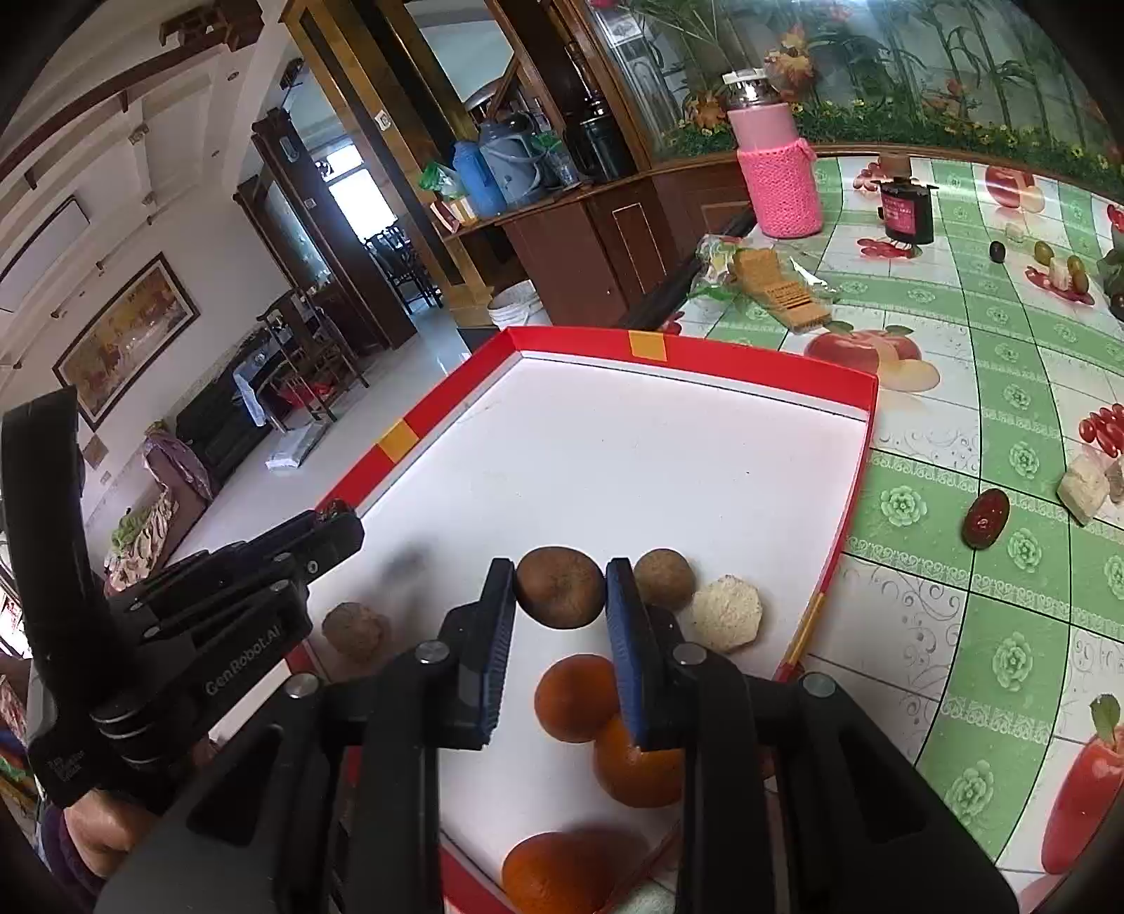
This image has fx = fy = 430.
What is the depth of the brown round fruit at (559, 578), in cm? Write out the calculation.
Real size ≈ 2.3 cm
Edge pixels: (559, 546), (559, 629)
Apparent size = 629 − 546 = 83 px
Distance = focal length × real size / apparent size = 430 × 2.3 / 83 = 11.9 cm
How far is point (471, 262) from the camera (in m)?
1.88
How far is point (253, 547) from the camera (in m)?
0.16
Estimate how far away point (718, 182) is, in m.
1.02
